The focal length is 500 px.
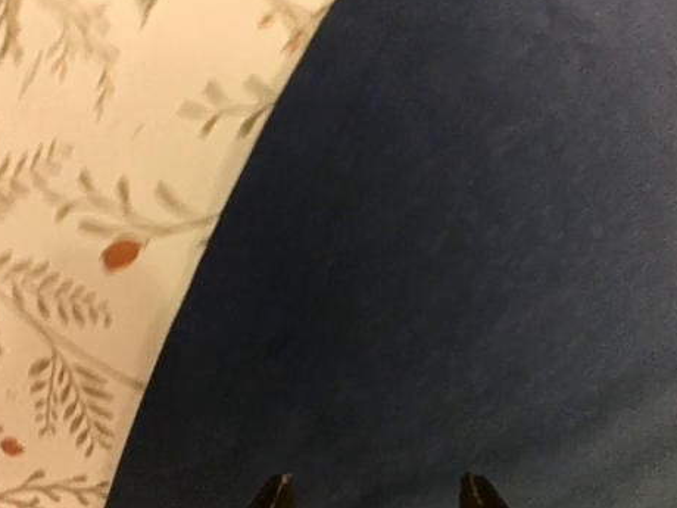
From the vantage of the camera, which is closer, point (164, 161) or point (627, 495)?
point (164, 161)

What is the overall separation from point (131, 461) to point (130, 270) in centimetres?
4.9

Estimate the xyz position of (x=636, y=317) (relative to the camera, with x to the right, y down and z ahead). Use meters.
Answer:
(0.106, 0.023, 0.156)

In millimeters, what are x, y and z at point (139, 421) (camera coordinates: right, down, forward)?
(-51, 42, 115)

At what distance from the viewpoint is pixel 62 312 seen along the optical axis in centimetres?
11.3

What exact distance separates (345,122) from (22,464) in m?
0.127

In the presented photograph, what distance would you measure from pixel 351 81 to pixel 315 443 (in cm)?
9.8

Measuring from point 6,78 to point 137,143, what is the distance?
0.146 feet

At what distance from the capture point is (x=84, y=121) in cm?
11.7

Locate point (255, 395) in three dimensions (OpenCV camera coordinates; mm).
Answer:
(-21, 36, 123)

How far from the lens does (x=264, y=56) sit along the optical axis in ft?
0.424

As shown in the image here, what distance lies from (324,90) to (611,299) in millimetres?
116

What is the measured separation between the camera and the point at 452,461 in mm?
135

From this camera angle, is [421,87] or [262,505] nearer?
[262,505]

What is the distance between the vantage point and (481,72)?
14.5 cm

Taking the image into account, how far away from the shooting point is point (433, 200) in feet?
0.453

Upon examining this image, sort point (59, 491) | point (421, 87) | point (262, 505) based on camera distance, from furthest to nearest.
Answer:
1. point (421, 87)
2. point (59, 491)
3. point (262, 505)

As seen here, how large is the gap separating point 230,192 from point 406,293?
0.177 feet

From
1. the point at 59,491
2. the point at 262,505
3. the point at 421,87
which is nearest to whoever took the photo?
the point at 262,505

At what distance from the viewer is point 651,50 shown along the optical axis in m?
0.168

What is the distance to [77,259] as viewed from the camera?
4.53 inches

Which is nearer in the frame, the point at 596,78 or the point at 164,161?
the point at 164,161

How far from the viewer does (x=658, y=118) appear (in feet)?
0.544
